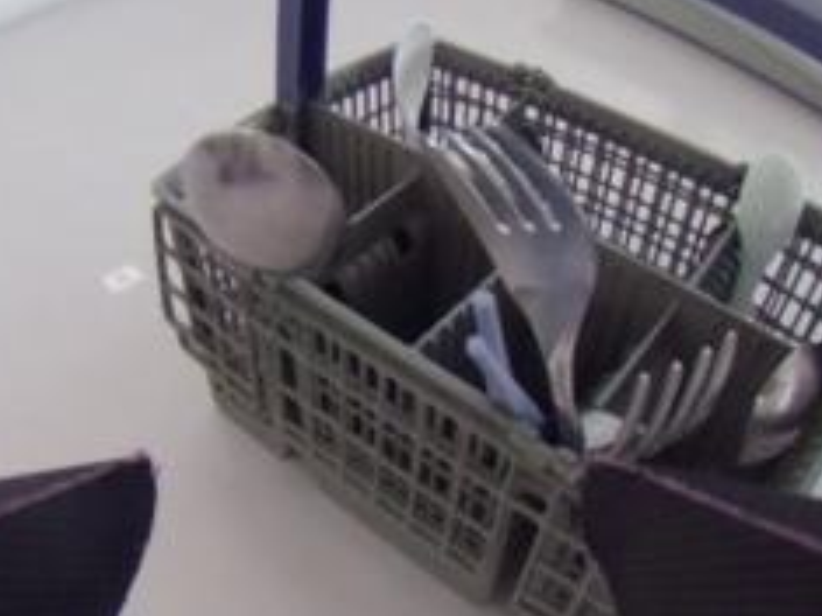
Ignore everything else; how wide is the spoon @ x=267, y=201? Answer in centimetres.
5.0 cm

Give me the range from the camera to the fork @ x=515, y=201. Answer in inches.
8.4 in

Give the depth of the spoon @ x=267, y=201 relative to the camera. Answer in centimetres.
23.3 cm

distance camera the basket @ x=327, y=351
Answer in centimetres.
24.3 cm

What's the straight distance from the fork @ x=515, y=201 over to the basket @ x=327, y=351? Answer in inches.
2.9 in

